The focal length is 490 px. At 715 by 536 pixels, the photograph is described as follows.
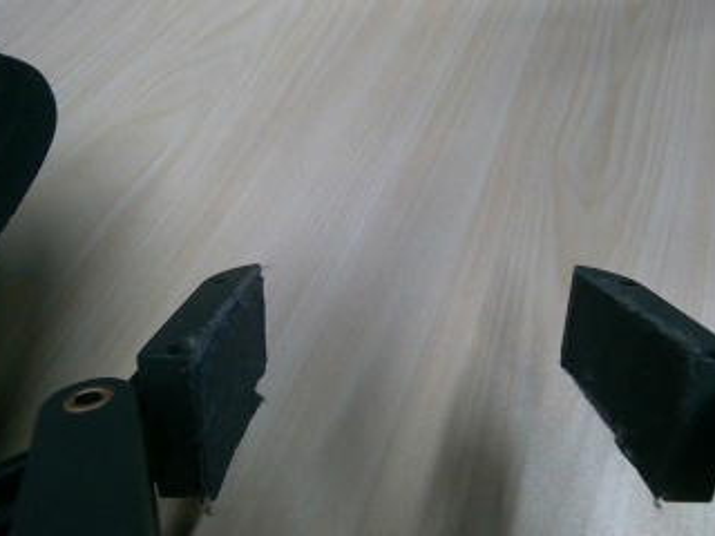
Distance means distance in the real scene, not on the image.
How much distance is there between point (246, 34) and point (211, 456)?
218 mm

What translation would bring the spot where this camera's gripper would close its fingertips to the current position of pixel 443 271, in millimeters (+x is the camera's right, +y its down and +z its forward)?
(14, -6, 42)

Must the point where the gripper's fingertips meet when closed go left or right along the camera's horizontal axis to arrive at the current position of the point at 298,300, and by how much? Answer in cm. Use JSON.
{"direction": "left", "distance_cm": 3.2}

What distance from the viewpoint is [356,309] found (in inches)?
5.93

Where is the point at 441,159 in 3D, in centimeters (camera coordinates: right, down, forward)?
(3.2, -4.1, 18.1)

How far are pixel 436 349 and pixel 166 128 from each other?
145 millimetres

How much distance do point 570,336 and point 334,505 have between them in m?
0.07

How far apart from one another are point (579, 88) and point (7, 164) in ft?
0.65

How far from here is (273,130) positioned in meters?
0.20

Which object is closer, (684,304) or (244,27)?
(684,304)

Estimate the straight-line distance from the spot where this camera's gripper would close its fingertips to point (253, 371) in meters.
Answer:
0.04

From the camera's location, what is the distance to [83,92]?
222 mm

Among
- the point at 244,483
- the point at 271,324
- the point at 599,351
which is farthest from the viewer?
the point at 271,324

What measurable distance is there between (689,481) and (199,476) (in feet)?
0.24

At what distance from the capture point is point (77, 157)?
198mm

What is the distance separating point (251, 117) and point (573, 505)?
178 mm

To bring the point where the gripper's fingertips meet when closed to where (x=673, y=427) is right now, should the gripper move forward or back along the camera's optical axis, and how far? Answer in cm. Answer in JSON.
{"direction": "back", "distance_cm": 4.3}

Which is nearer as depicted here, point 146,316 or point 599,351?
point 599,351

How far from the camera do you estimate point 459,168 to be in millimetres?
178

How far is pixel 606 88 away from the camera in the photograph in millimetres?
196

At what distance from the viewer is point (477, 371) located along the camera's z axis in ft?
0.45

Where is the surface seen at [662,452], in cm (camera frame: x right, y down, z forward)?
(4.6, 2.8, 7.2)

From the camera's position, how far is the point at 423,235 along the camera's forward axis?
6.44 inches

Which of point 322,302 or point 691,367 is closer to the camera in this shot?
point 691,367

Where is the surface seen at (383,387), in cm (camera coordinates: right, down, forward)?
(0.7, 3.4, 13.6)

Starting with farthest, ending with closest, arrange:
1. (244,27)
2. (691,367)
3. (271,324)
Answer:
1. (244,27)
2. (271,324)
3. (691,367)

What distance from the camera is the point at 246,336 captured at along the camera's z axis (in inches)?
3.64
